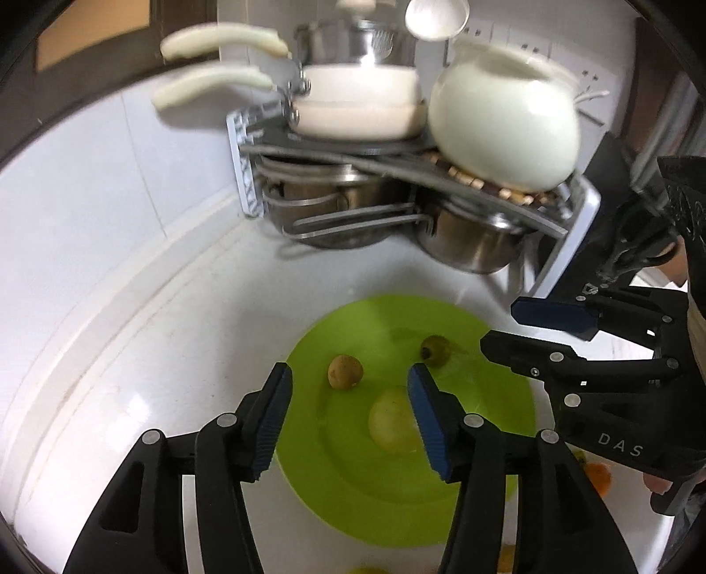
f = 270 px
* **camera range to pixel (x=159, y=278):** 28.2cm
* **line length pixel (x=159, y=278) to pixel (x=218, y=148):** 18.8cm
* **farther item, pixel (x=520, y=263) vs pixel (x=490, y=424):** pixel (x=520, y=263)
